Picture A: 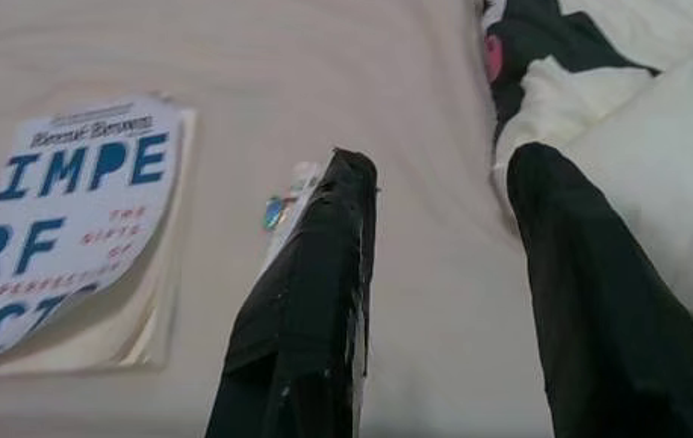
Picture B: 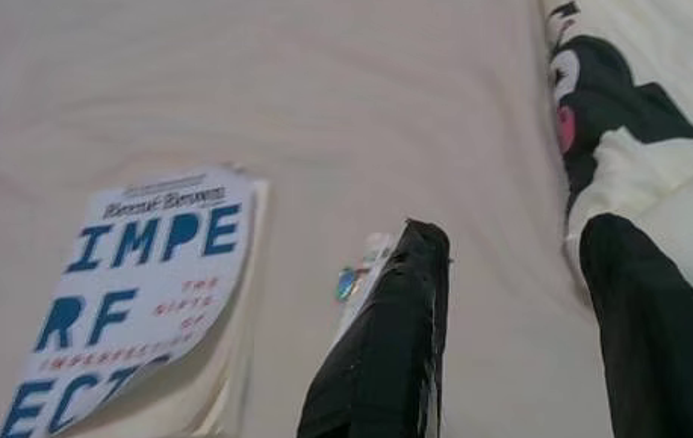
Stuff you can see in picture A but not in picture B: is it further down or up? down
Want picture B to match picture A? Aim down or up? down
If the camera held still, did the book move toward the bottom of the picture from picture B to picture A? no
